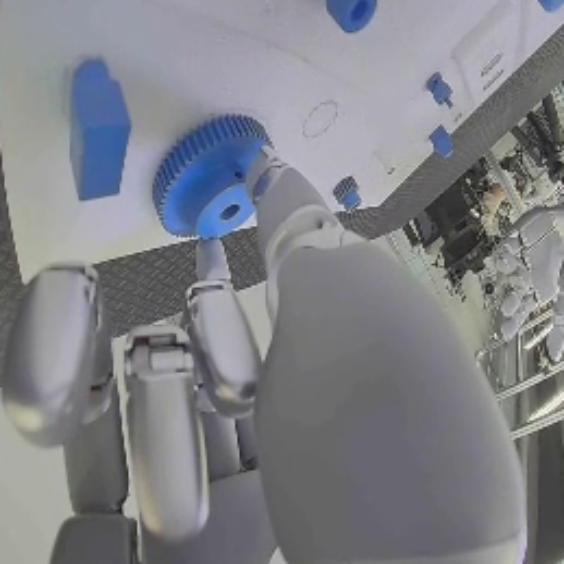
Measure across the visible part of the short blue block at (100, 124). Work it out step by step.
True size ~ 3.1 cm
Endpoints: (100, 59), (100, 197)
Size in the image = 197 - 59 = 138 px
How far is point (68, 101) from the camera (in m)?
0.07
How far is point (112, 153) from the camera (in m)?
0.06
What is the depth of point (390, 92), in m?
0.17
